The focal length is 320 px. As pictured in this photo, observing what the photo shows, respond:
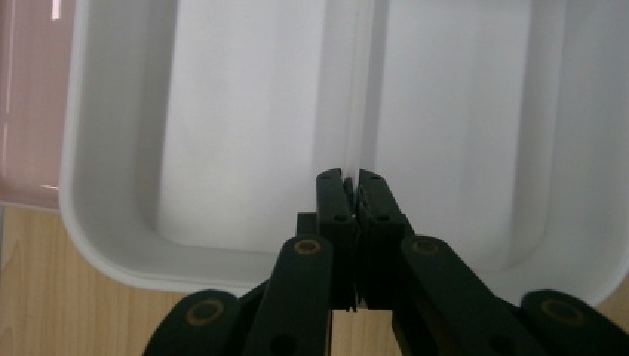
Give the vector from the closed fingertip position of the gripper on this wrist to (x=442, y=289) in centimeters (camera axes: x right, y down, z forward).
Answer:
(1.4, 1.3, -5.4)

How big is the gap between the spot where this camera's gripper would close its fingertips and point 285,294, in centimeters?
5.8

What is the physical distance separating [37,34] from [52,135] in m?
0.086

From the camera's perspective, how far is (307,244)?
0.075 m

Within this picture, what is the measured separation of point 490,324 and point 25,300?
0.411 m

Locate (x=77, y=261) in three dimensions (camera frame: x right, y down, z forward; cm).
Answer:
(-22.3, 7.9, 30.1)

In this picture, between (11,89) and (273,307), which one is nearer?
(273,307)

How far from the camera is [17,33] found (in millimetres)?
276

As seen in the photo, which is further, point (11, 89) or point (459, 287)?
point (11, 89)

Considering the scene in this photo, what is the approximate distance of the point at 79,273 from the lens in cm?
30.1

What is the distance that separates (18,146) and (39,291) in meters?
0.139

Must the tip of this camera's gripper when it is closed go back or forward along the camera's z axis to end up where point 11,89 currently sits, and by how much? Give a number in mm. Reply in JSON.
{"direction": "forward", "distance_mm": 164}

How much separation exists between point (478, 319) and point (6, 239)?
41.4cm

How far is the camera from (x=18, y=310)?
309 mm

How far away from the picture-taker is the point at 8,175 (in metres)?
0.284

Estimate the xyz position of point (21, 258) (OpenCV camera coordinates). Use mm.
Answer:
(-282, 77, 307)

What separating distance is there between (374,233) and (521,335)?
0.036 metres

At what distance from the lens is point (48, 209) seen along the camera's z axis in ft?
0.963

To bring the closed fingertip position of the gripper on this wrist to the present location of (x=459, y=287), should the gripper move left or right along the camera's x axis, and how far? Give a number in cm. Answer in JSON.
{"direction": "right", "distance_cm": 1.7}

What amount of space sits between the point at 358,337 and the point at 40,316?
0.302 meters

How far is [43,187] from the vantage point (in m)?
0.282

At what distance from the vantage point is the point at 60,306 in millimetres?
304

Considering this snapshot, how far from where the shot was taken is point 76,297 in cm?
30.2

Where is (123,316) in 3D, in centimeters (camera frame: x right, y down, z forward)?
(-17.8, 12.9, 29.7)
